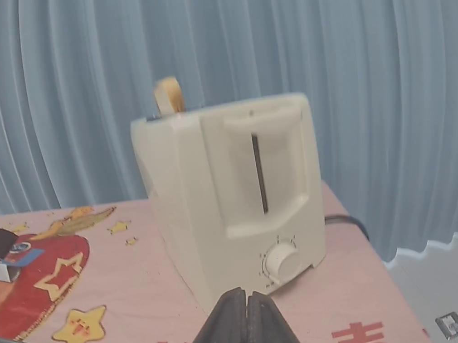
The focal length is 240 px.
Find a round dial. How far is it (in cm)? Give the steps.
Position in the image: (283, 258)
Edges: (269, 276), (297, 248)
Apparent span = √((297 - 269)² + (276 - 248)²) = 40 px
Real span ≈ 3.0 cm
Distance = focal length × real span / apparent span = 240 × 3.0 / 40 = 18.0 cm
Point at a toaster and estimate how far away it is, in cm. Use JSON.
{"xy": [232, 179], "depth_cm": 15.4}
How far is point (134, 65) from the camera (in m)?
0.719
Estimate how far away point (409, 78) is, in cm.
76.2
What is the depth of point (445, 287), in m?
0.878
